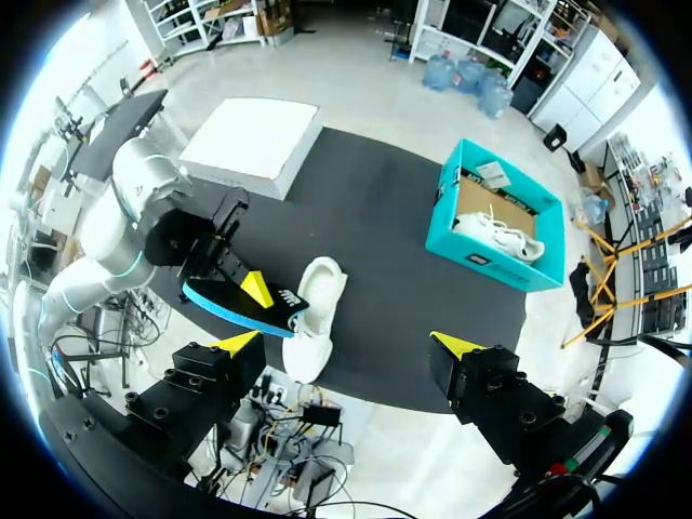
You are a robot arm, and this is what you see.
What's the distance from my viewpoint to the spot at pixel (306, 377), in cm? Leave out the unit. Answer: 45
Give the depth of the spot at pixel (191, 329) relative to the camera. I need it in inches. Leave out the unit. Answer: 47
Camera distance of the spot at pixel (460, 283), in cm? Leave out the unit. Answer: 56
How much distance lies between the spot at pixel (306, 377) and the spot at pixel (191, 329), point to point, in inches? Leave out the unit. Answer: 48
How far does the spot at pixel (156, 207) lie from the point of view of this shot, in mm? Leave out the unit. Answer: 163
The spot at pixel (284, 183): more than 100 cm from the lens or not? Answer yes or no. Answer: No.
